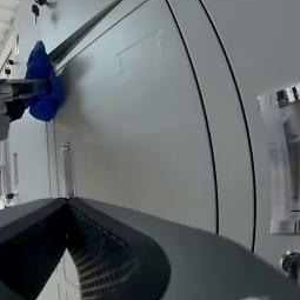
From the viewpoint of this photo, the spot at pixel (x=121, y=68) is 208 mm away.
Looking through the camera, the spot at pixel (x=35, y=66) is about 239 mm away.
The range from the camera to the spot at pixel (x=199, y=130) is 171 mm.
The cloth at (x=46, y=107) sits 279 mm from the camera.
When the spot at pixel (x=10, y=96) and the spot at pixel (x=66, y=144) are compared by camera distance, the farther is the spot at pixel (x=66, y=144).
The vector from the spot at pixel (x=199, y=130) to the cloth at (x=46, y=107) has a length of 259 mm.
